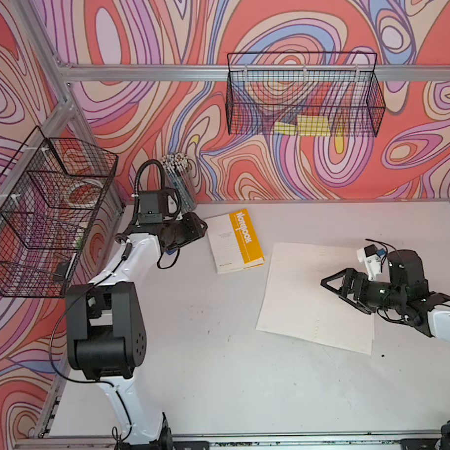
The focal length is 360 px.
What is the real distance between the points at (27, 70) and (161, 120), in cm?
32.2
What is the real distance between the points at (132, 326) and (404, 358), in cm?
66.6
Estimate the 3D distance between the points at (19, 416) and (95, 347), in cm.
47.9
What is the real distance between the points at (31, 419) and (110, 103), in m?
0.800
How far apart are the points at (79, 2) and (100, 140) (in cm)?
35.7
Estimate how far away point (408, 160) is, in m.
1.144
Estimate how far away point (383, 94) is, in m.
0.993
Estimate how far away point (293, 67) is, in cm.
89.9
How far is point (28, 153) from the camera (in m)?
0.794
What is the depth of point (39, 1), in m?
0.789
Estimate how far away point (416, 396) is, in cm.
83.4
